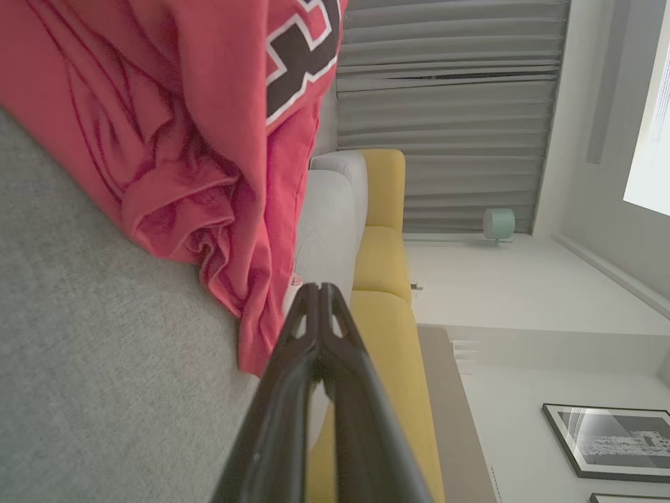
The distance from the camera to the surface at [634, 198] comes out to 2.6m.
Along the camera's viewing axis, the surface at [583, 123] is 3.2m out.
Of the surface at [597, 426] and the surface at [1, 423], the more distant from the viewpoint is the surface at [597, 426].
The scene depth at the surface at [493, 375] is 2.0m.
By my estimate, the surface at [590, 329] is 2.0m from the camera.
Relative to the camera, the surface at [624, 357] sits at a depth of 2.0m.
